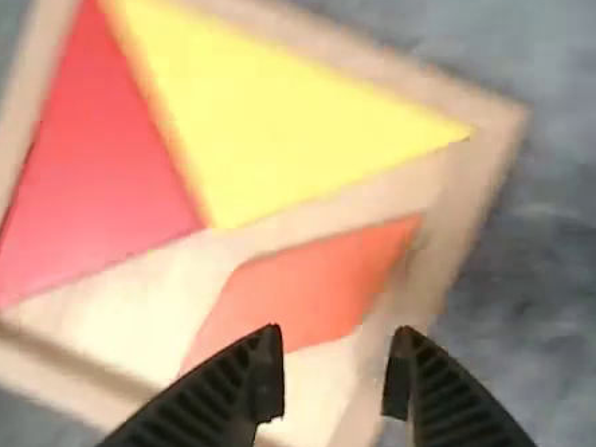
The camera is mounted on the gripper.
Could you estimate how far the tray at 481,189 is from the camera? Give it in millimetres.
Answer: approx. 150 mm
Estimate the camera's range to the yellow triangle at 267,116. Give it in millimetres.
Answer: approx. 156 mm
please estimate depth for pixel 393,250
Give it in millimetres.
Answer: approx. 158 mm
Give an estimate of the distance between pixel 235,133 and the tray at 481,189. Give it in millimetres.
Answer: approx. 64 mm
